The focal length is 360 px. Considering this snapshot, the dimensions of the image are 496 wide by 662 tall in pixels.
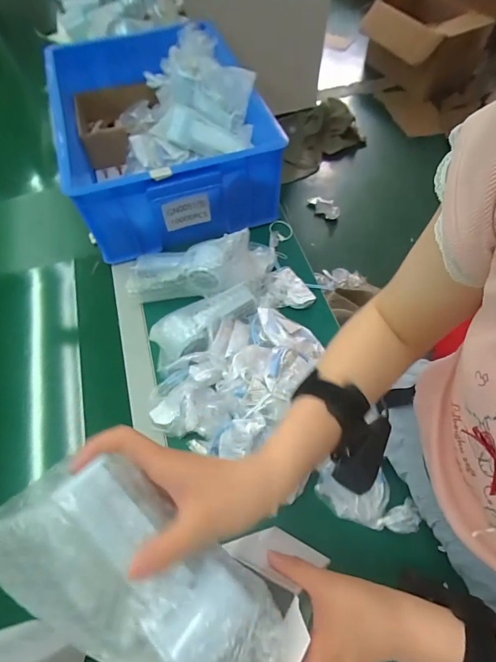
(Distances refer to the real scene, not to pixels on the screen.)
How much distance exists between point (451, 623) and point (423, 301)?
0.24 m

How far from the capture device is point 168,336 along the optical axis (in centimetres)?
50.8

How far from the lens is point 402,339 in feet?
1.07

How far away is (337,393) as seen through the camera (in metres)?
0.30

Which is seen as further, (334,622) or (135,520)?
(334,622)

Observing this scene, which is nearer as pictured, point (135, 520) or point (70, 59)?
point (135, 520)

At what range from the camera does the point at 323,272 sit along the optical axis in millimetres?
1546

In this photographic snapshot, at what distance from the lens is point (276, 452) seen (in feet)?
0.86

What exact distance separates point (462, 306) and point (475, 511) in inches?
6.50

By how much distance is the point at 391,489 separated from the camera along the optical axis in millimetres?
450

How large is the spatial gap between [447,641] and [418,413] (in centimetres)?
19.0

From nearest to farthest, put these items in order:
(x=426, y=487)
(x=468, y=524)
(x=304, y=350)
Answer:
(x=468, y=524) < (x=426, y=487) < (x=304, y=350)

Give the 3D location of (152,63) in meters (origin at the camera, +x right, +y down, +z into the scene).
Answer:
(-0.196, -0.553, 0.750)

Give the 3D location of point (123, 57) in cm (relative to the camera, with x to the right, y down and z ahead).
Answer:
(-26.2, -57.6, 76.6)

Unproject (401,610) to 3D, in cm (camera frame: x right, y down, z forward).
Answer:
(11.3, 20.6, 26.8)

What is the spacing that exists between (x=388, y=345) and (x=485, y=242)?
0.456 feet

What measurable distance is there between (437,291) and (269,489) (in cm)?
18.9

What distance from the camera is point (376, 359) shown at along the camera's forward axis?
32.7 cm

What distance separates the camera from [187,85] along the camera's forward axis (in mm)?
661

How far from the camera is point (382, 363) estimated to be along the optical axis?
1.077 ft

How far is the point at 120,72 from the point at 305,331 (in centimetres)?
70.1

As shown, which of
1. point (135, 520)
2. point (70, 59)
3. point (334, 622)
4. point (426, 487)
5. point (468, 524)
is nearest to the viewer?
point (135, 520)
